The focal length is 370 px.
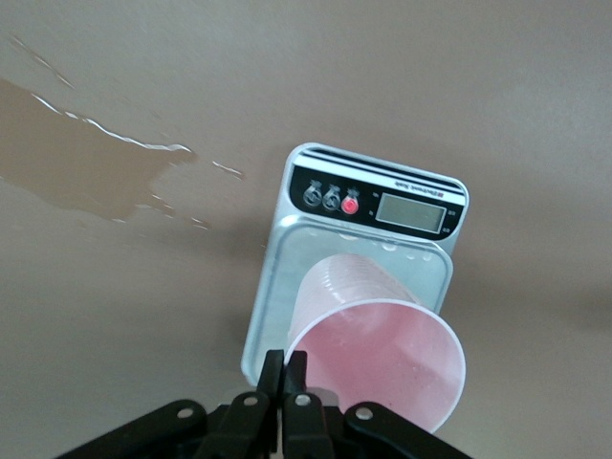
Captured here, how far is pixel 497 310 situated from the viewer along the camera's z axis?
348mm

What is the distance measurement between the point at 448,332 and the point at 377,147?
0.175 m

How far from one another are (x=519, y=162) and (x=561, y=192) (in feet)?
0.171

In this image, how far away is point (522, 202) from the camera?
32.0 cm

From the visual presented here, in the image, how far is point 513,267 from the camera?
338 millimetres

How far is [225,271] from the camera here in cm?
30.5

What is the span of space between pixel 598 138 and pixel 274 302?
0.999ft

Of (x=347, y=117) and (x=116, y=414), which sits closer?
(x=347, y=117)

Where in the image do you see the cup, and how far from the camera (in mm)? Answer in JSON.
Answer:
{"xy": [382, 355], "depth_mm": 225}

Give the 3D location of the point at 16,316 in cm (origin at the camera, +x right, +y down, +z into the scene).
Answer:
(-23.4, 6.6, 29.4)

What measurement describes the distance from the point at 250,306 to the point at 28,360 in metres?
0.188

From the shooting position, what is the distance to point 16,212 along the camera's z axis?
27.3cm

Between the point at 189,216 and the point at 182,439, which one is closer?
the point at 182,439

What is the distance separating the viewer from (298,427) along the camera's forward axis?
0.330 ft

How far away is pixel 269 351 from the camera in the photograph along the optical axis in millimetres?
158

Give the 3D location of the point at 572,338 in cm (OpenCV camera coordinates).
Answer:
(26.5, 10.5, 36.9)

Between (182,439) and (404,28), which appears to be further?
(404,28)

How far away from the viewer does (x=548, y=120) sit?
30.2 centimetres
